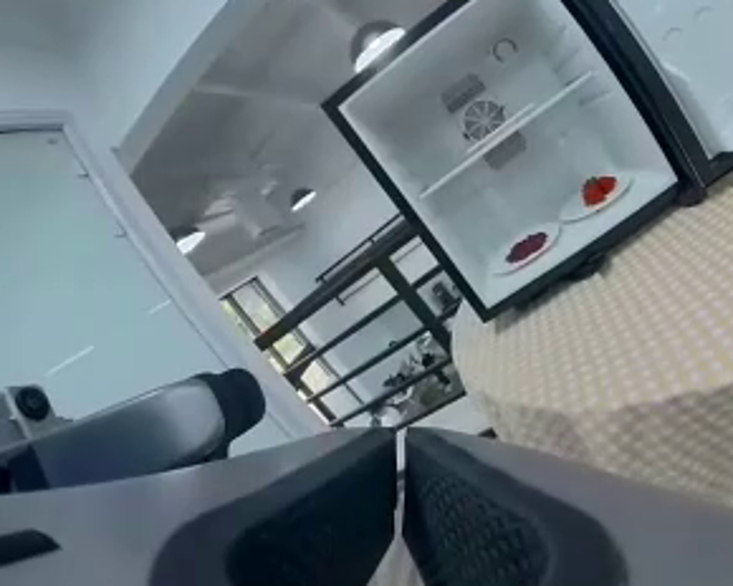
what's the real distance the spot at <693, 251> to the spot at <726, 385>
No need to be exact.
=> Approximately 8 in.
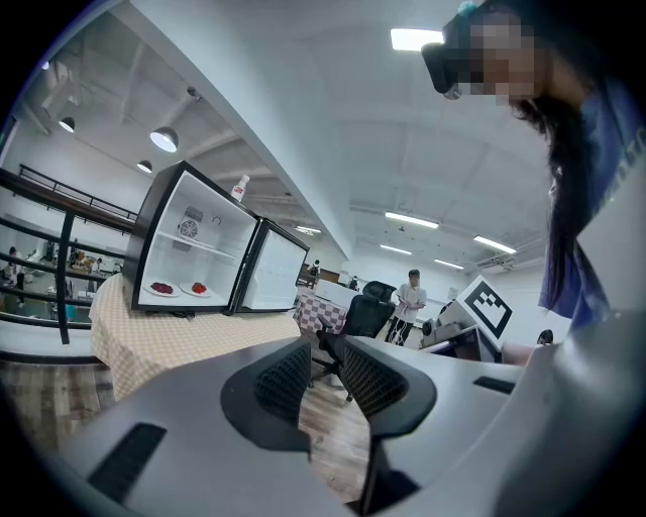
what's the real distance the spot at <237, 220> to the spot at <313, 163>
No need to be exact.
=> Approximately 80 in.
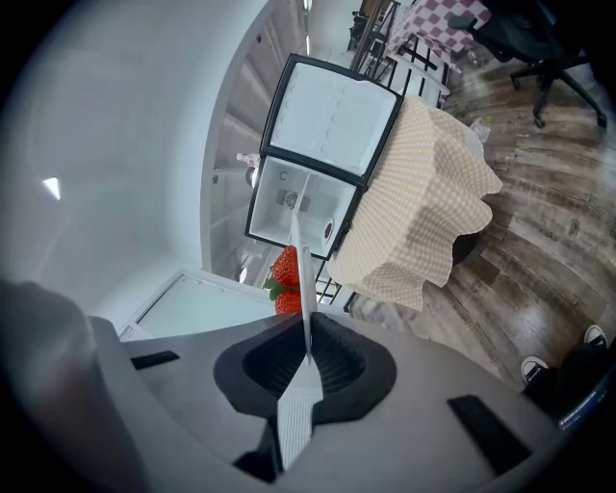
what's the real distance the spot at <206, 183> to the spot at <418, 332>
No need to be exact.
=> Approximately 89 in.
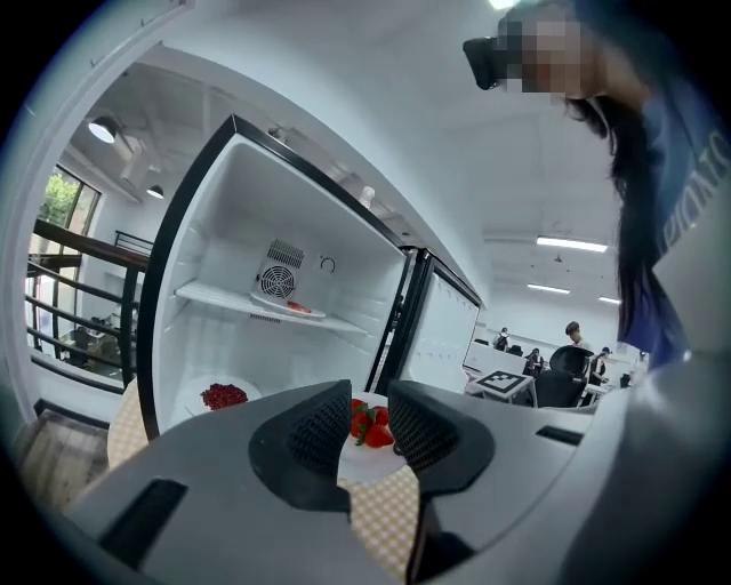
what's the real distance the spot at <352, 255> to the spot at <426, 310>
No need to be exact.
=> Approximately 8 in.
